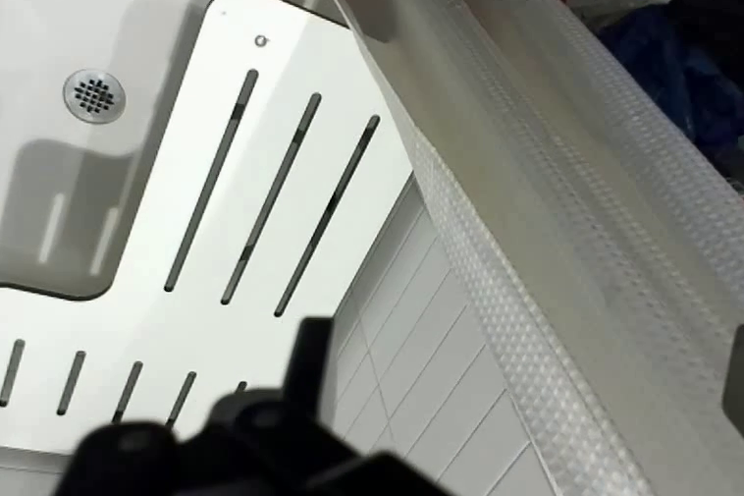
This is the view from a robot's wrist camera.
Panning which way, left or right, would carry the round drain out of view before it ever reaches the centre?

right

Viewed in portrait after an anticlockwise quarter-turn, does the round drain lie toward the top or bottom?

bottom

